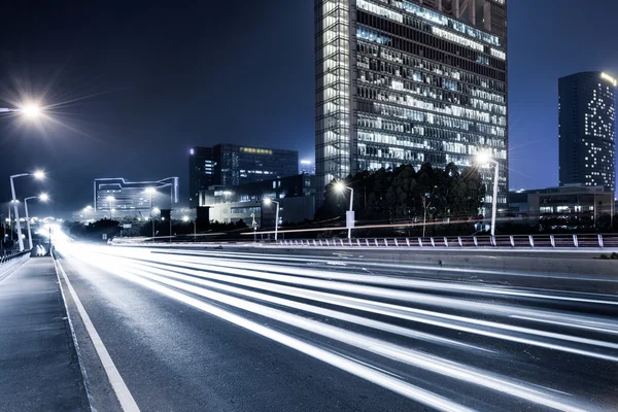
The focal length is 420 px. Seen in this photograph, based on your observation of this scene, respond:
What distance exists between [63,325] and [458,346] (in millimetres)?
7737

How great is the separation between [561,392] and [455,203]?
6640 cm

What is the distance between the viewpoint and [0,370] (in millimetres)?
5996

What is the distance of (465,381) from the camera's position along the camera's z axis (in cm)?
567

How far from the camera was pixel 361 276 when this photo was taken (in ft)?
67.3

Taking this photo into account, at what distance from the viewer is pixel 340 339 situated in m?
8.03

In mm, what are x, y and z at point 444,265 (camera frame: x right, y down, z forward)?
(8848, 3869, 27469)

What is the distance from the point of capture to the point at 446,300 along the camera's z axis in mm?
12844

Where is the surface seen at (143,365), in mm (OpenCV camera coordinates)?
(-2614, 2516, 6648)

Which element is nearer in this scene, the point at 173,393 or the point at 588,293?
the point at 173,393

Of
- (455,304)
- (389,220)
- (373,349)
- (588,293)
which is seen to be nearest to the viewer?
(373,349)

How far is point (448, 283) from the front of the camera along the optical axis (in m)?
17.2

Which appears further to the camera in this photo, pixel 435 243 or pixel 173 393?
pixel 435 243

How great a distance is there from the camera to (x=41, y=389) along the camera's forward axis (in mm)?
5180

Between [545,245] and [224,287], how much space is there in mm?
30698

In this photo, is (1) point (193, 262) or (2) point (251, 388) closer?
(2) point (251, 388)

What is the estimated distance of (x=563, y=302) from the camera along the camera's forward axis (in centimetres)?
1236

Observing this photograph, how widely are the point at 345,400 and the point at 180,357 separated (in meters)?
3.23

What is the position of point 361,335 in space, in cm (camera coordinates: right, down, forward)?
(103, 256, 832)

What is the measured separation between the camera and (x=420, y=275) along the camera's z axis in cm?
2078

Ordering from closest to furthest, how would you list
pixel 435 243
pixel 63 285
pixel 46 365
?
1. pixel 46 365
2. pixel 63 285
3. pixel 435 243

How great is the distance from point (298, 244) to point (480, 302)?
173 feet

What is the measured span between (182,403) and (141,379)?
3.98 ft
